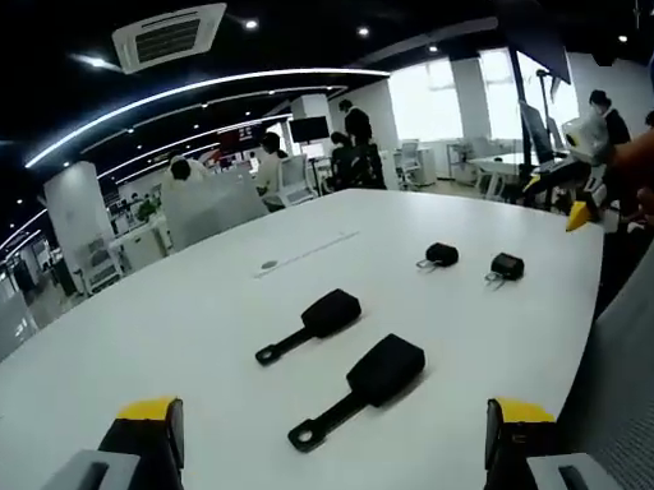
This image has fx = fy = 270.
Which has the larger distance to the camera, the point at (281,92) or the point at (272,406)?
=> the point at (281,92)
Find the depth of the point at (207,329).
=> 0.38 m
For this image, determine the depth of the point at (456,386).
=> 0.21 m
quick check: the point at (133,114) or the point at (414,116) closer to cam?
=> the point at (133,114)
